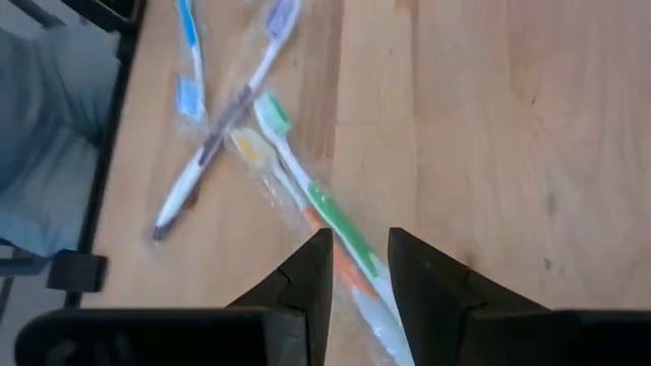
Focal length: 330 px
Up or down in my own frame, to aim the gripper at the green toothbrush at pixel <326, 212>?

Down.

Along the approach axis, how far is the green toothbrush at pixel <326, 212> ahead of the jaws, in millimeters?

Around 73 millimeters.

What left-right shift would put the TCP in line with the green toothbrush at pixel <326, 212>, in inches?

Left: 0.4 inches.

